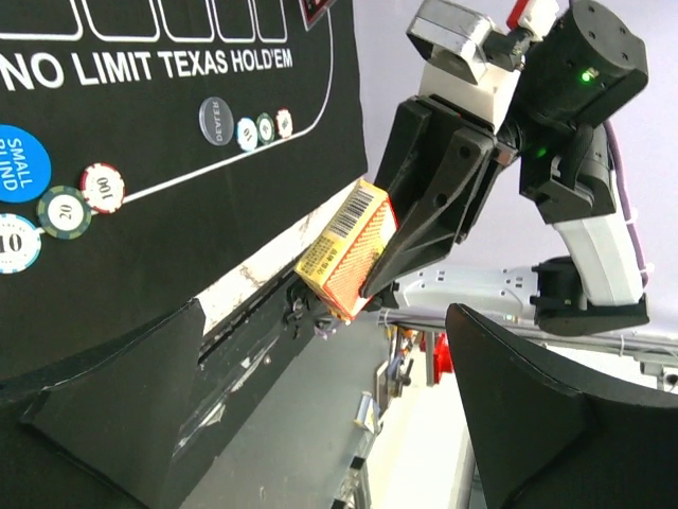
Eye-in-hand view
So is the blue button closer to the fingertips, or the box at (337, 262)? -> The box.
